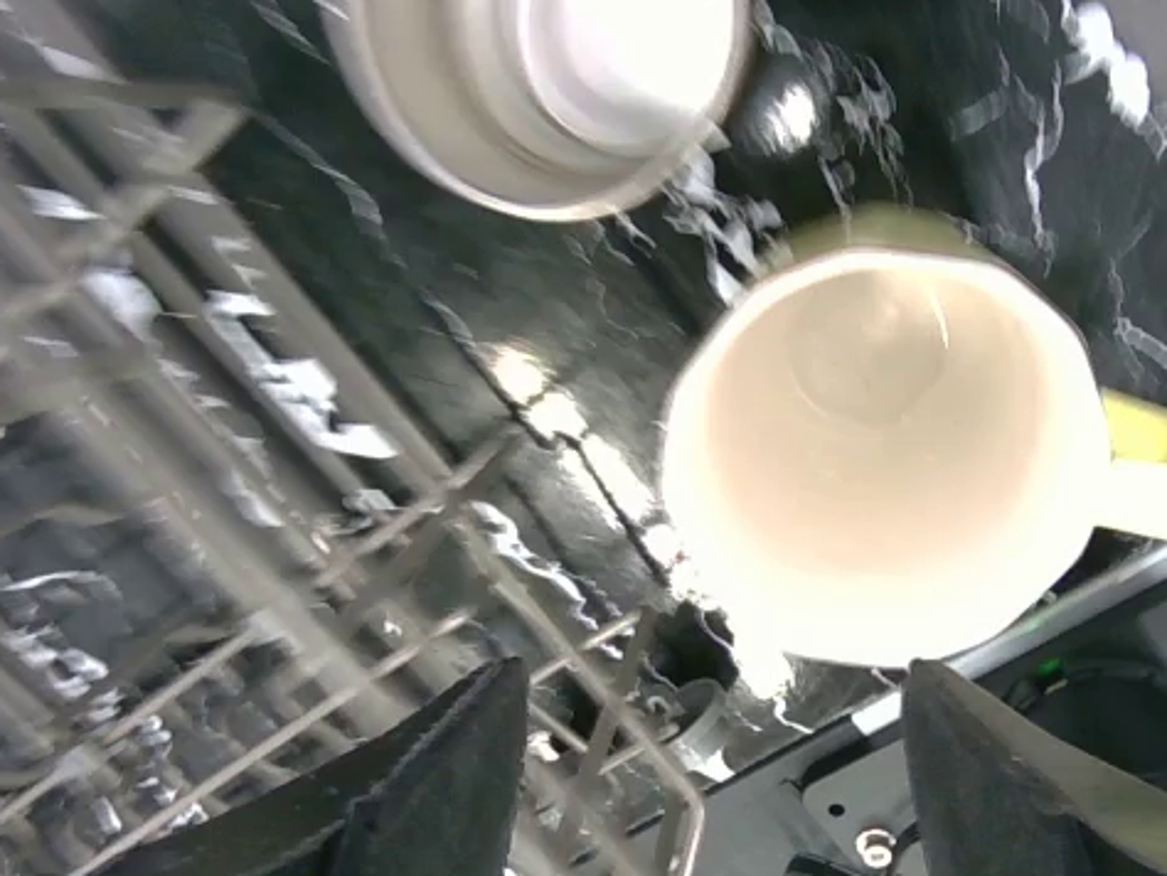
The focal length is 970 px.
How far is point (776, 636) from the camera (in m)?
0.197
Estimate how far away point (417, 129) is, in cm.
19.4
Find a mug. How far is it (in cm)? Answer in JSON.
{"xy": [897, 456], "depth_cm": 25.1}
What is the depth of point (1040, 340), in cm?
17.0
